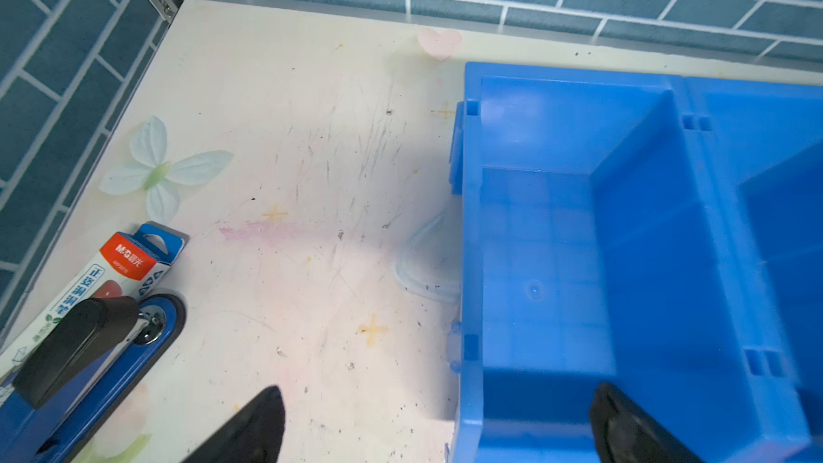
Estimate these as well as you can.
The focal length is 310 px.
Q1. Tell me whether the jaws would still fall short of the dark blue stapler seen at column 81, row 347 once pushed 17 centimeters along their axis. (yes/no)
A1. no

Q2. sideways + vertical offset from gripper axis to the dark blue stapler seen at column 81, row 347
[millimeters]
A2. To center the dark blue stapler seen at column 81, row 347 on the tool axis, the gripper moves 226 millimeters to the left and 73 millimeters down.

